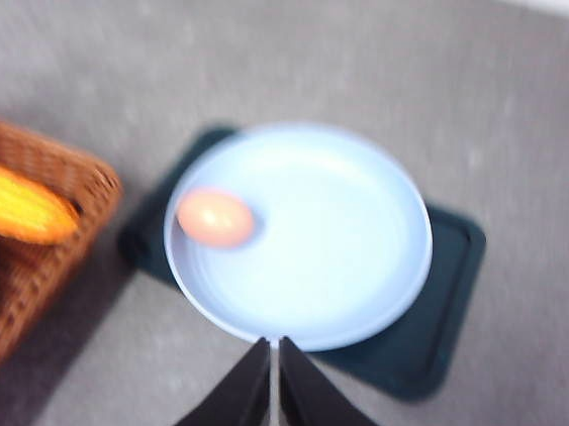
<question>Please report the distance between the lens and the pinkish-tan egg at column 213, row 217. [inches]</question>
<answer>13.3 in.</answer>
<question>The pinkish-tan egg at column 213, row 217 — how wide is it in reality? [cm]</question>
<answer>4.3 cm.</answer>
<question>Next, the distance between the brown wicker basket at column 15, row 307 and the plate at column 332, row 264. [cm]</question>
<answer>21.6 cm.</answer>
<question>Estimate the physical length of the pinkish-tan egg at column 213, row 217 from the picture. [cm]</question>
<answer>6.0 cm.</answer>
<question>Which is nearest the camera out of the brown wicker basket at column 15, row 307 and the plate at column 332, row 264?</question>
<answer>The brown wicker basket.</answer>
